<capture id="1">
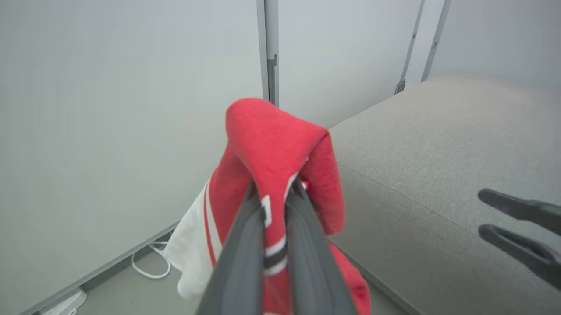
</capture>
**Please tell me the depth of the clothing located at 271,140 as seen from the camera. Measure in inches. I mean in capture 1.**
3.3 inches

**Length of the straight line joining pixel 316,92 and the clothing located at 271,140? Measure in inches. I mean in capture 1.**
32.7 inches

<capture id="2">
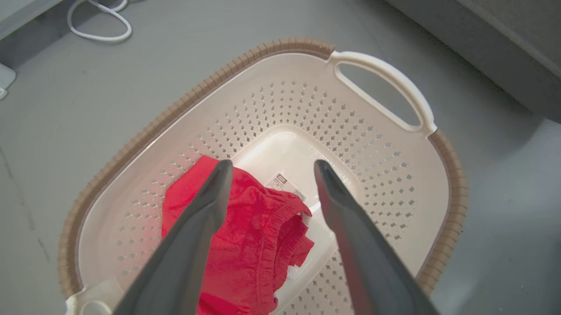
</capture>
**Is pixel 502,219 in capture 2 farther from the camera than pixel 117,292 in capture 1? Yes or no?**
no

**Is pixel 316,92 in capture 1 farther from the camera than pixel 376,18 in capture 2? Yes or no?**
yes

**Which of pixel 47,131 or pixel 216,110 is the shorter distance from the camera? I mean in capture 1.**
pixel 47,131

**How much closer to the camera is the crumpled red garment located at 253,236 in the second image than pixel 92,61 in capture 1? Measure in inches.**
6.3 inches

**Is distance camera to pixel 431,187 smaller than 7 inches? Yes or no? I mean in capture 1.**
no

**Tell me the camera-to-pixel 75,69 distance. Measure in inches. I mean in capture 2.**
14.1 inches

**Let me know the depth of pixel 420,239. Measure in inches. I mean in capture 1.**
13.9 inches

